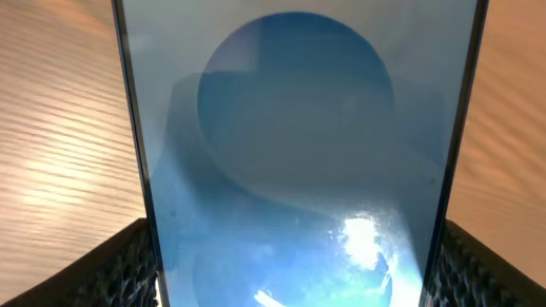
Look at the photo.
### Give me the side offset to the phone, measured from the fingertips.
1 mm to the right.

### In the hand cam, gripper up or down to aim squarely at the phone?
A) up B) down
A)

